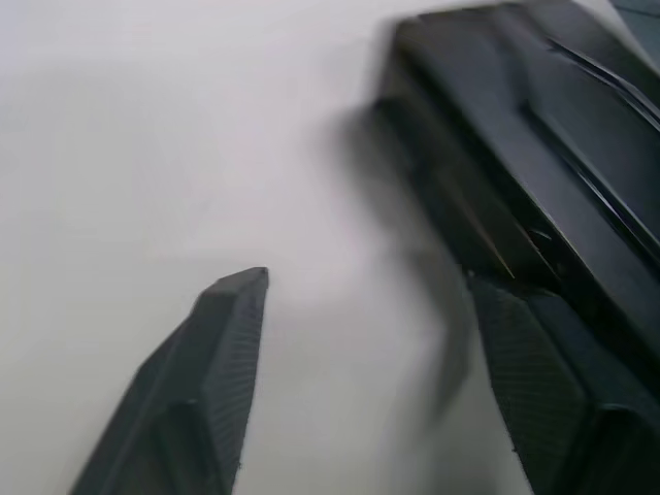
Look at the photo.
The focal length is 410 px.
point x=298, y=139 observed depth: 0.126 metres.
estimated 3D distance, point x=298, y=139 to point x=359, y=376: 0.073 metres.
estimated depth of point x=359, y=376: 0.096 metres.
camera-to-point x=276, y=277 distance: 0.105 metres.
